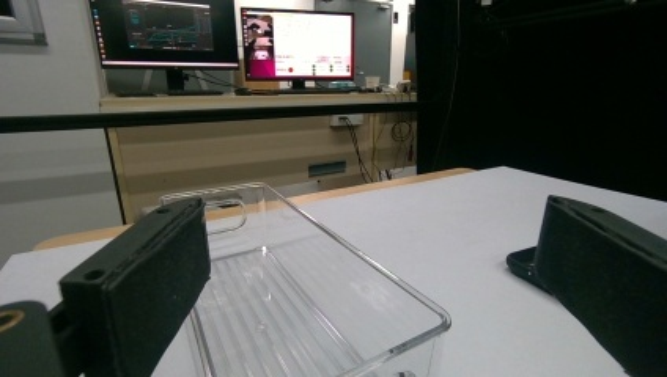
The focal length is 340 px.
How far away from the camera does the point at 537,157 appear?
1.311m

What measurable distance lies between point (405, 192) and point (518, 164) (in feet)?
3.436

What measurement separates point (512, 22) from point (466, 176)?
1.028 metres

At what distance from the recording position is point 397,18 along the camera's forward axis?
335.3 centimetres

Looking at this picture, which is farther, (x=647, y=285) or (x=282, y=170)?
(x=282, y=170)

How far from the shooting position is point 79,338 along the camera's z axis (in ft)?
0.175

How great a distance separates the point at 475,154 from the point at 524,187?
105.9 centimetres

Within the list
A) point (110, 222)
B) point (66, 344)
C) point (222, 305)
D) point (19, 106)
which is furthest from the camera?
point (110, 222)

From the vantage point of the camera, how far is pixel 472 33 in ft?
4.839

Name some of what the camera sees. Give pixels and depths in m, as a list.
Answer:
- tray (315, 313): 0.265 m

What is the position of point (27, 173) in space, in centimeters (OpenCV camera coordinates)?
(-102.0, -4.8, 112.4)

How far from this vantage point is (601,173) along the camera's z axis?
112.1cm

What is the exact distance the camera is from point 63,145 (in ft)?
3.786

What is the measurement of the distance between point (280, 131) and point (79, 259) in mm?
1250

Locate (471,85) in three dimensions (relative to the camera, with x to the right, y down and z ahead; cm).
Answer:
(60.8, -45.7, 151.5)

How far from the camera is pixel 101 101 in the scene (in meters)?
1.179

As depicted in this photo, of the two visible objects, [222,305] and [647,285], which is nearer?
[647,285]

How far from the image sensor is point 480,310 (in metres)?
0.271
